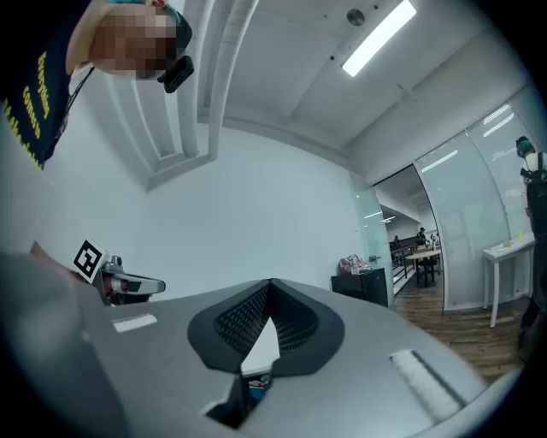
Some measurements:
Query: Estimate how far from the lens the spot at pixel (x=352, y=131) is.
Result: Approx. 84.1 inches
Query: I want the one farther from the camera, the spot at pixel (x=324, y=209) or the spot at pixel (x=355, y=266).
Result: The spot at pixel (x=324, y=209)
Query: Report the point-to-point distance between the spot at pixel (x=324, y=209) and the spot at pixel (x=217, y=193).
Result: Approx. 45.6 inches
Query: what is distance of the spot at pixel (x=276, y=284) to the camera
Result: Approx. 3.8 inches
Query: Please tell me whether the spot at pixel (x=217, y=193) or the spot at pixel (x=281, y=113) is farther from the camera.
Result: The spot at pixel (x=281, y=113)
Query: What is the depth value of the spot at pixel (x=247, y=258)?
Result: Approx. 37.7 inches
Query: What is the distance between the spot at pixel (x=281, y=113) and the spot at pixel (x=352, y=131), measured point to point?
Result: Approx. 61.3 inches
